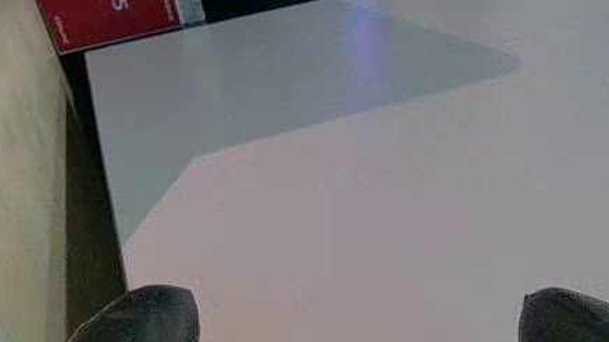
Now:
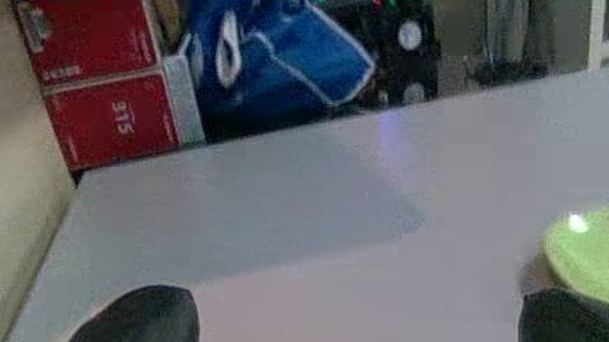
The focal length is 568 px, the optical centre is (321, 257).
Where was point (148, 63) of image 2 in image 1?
out of view
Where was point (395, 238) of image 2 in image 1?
[500, 75]
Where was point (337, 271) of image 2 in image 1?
[457, 105]
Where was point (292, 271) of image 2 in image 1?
[407, 109]
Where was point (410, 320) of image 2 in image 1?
[572, 134]
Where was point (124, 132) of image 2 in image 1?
[119, 9]
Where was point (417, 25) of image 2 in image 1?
out of view
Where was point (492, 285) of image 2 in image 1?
out of view
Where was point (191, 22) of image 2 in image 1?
out of view
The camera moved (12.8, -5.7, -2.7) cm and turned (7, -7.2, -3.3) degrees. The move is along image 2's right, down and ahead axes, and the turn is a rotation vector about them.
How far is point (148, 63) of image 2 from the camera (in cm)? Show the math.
Match in image 1: out of view, so can't triangulate
Depth by eye ≈ 75.2 cm
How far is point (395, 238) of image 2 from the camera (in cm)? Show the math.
Match in image 1: (500, 75)
Lens distortion: small
Corrected for the turn = (500, 75) rotated by (-7, 7.2, 3.3) degrees = (584, 155)
Parallax in x = 584 − 395 = 189 px
Pixels from centre = 584 − 321 = 263 px
Depth = (focal length × move right − pixels from centre × move ahead) ÷ parallax = (568 × 12.8 − 263 × (-2.7)) ÷ 189 = (7270.4 − (-710.1)) ÷ 189 = 7980.5 ÷ 189 = 42.2 cm
